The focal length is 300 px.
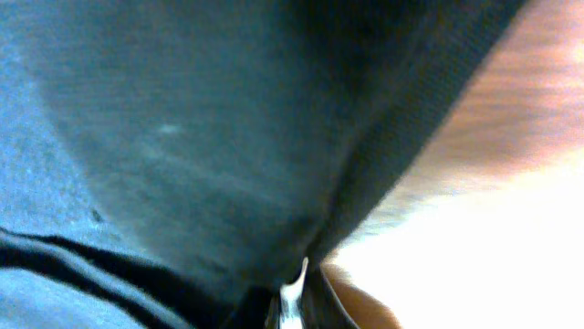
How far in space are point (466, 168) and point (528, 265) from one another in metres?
0.04

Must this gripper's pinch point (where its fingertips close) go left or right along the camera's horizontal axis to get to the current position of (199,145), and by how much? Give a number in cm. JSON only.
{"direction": "left", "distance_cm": 2.4}

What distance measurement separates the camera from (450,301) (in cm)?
9.3

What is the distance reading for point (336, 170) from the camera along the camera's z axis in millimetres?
76

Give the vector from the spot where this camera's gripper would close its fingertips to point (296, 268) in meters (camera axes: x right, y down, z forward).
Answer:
(0.002, -0.005, -0.010)

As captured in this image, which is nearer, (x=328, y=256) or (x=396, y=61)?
(x=396, y=61)

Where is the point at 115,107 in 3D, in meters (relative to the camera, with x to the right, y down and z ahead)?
(-0.048, -0.016, 0.082)

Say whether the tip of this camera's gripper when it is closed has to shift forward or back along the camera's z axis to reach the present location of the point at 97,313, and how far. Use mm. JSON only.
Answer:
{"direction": "forward", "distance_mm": 24}

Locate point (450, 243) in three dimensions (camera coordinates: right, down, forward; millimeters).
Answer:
(44, 22, 81)

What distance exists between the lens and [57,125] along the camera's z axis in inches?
3.44

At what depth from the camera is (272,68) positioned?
0.07m

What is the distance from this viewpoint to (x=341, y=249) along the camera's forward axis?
89 mm

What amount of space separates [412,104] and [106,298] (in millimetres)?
128

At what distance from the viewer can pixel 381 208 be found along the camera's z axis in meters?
0.08

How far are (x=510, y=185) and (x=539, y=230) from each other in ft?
0.05

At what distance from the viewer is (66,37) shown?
0.244 feet

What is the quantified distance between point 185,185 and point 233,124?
26mm

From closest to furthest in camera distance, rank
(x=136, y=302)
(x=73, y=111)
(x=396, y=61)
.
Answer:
(x=396, y=61)
(x=73, y=111)
(x=136, y=302)

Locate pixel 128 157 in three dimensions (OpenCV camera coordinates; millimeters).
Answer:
(-48, -2, 88)

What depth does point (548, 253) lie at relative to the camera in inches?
2.95

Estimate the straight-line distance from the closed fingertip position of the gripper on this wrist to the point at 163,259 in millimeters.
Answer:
44

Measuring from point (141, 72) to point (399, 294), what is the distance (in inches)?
3.99

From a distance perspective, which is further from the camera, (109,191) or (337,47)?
(109,191)

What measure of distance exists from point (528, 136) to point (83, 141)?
0.376 ft

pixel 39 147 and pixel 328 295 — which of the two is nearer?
pixel 328 295

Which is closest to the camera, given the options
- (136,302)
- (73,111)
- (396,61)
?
(396,61)

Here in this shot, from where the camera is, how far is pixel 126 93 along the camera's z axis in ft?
0.26
